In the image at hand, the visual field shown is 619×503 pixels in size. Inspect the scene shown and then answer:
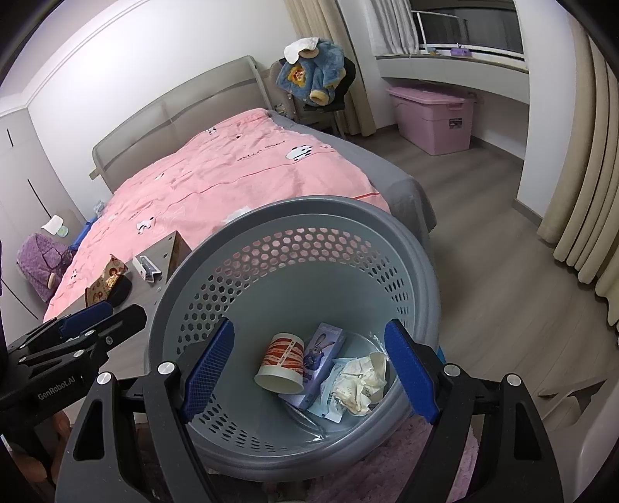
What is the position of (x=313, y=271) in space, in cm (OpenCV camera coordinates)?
(0.5, 1.6, 31.2)

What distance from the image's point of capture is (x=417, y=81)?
4.760ft

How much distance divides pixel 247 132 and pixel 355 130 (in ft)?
3.67

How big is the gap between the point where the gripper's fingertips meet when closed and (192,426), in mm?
128

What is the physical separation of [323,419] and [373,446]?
263 mm

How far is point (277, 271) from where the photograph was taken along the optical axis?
318 mm

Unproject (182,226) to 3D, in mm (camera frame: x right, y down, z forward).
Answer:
(-303, -77, 504)

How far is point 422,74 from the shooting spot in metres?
1.19

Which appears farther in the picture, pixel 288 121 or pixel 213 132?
pixel 213 132

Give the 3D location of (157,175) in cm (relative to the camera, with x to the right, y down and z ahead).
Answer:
(-98.9, -54.4, 124.6)

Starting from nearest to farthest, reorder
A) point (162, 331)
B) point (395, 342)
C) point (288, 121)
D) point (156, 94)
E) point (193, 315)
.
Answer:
point (395, 342) → point (162, 331) → point (193, 315) → point (288, 121) → point (156, 94)

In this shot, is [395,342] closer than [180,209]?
Yes

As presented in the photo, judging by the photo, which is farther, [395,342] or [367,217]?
[367,217]

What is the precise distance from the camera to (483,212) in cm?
98.3

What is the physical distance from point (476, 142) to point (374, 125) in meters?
0.94

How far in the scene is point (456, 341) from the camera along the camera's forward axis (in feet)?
2.14

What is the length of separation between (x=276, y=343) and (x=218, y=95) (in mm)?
2263

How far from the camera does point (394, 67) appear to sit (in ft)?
4.50

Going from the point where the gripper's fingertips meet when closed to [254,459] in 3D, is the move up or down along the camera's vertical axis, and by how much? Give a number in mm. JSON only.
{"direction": "down", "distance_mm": 83}

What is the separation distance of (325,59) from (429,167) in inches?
38.31

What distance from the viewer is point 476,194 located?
1.08m

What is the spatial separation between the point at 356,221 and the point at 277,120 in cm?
151.2

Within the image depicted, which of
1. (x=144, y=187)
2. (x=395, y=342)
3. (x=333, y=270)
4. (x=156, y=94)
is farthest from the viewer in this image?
(x=156, y=94)

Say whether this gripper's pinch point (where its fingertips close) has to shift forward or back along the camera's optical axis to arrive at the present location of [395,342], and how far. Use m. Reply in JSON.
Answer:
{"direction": "back", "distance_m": 0.028}

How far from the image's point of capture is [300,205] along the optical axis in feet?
0.84

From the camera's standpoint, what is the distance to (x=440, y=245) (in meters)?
0.94

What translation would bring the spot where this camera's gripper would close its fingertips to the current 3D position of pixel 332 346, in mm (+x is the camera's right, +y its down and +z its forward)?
(36, 104, 234)
